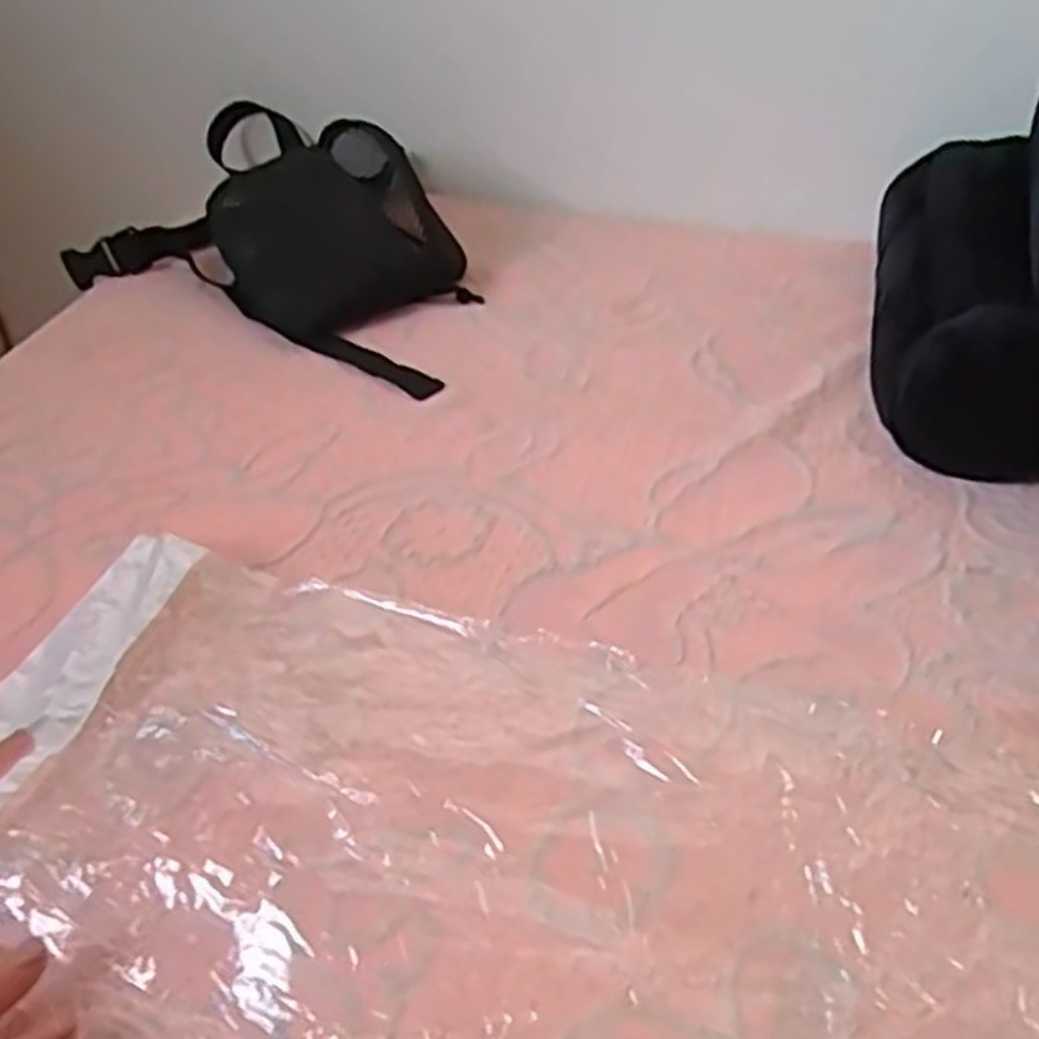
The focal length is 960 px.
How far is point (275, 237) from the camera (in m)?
0.694
